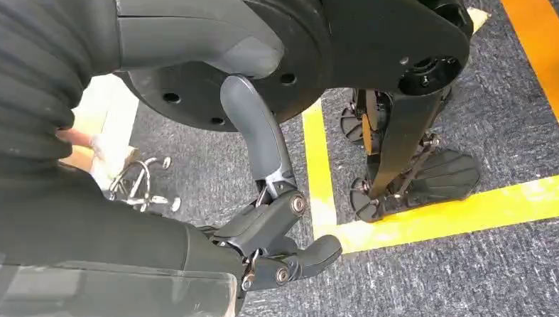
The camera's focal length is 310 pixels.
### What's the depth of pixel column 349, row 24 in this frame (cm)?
19

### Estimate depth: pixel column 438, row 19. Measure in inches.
8

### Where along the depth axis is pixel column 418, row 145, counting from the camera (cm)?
39

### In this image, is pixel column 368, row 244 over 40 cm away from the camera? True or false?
True.

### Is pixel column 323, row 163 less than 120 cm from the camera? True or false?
True.

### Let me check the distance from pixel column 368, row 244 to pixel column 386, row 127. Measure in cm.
36

